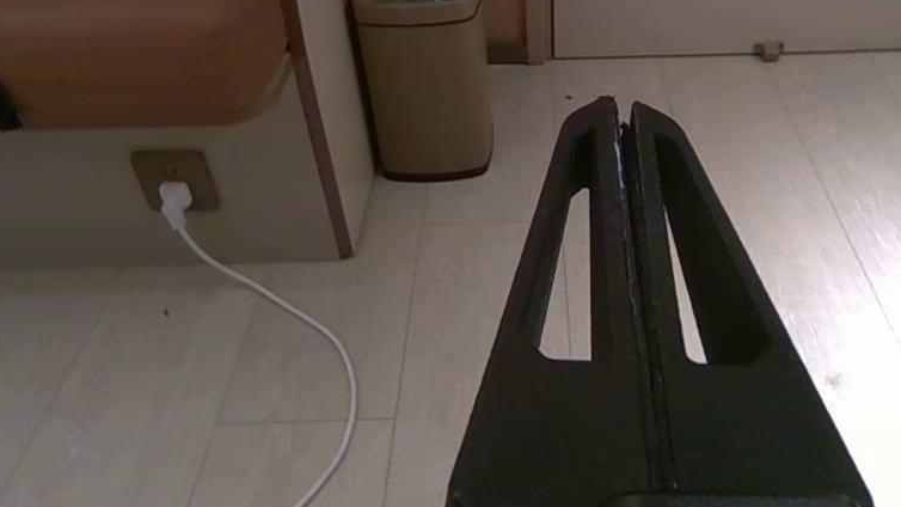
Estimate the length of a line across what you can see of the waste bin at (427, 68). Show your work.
Real size ≈ 16.6 cm
Edges: (365, 74), (487, 64)
Apparent size = √((487 - 365)² + (74 - 64)²) = 122 px
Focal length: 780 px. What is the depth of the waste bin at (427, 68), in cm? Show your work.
Depth = focal length · real size / apparent size = 780 · 16.6 / 122 = 106.1 cm
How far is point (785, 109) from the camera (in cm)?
130.0
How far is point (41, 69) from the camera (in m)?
0.707
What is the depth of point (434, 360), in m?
0.911
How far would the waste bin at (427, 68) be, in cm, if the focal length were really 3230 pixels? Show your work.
Depth = focal length · real size / apparent size = 3230 · 16.6 / 122 = 439.5 cm
